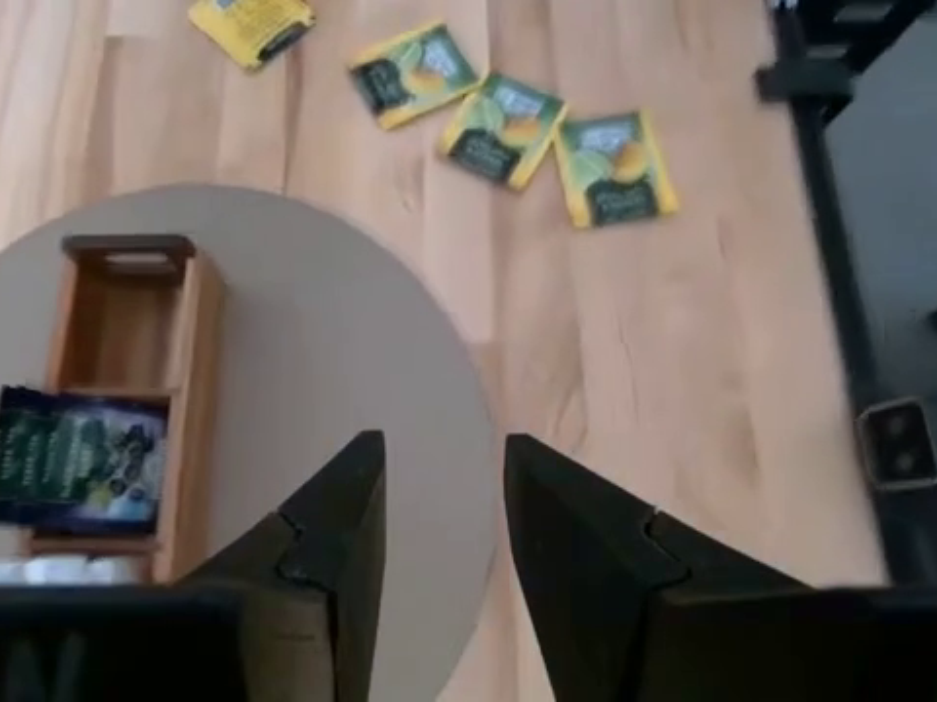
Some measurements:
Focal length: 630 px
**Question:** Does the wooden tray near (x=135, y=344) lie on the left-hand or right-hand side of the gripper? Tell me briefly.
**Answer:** Left.

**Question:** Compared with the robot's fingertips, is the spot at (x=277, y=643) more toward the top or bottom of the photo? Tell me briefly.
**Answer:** The spot at (x=277, y=643) is closer to the bottom edge than the robot's fingertips.

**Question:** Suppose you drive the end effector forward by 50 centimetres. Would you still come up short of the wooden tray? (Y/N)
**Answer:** N.

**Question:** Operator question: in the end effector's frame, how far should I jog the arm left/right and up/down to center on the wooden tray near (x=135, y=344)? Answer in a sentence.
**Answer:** You'd move 16.4 centimetres to the left and 6.7 centimetres down.

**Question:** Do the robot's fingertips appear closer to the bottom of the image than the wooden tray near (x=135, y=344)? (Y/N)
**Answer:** Y.

